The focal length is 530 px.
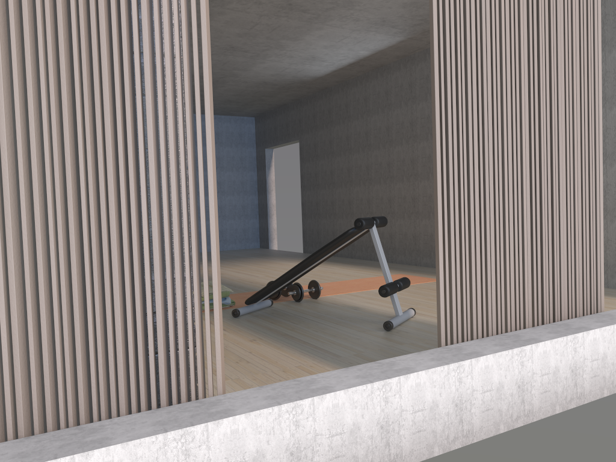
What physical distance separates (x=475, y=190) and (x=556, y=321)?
0.80 meters

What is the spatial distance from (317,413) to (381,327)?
6.76 feet

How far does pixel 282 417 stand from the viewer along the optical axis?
156 cm

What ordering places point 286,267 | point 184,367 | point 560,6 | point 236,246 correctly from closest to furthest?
point 184,367 → point 560,6 → point 286,267 → point 236,246

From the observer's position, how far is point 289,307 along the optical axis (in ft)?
14.7

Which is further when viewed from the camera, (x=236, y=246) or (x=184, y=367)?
(x=236, y=246)

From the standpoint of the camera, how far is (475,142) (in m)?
2.22

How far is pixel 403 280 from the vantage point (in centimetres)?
379

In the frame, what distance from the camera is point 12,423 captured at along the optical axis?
1394 millimetres

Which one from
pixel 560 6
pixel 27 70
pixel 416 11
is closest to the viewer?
pixel 27 70

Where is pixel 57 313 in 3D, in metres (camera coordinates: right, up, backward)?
(-0.68, -0.22, -1.44)

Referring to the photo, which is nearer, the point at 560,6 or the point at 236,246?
the point at 560,6

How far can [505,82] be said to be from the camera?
2291mm

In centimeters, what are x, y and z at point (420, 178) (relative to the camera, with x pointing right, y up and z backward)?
(146, 68, -693)

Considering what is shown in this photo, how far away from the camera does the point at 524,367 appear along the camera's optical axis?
208 cm

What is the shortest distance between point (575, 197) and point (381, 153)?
5.14 m

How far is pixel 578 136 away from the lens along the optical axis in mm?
2561

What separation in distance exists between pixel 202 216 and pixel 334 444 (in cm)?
81

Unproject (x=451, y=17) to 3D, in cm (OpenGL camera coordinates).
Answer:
(57, 85, -214)

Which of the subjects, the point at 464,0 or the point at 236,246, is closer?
the point at 464,0

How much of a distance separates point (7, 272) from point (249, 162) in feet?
32.7

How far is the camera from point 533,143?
239cm

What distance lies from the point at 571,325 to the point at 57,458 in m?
2.11
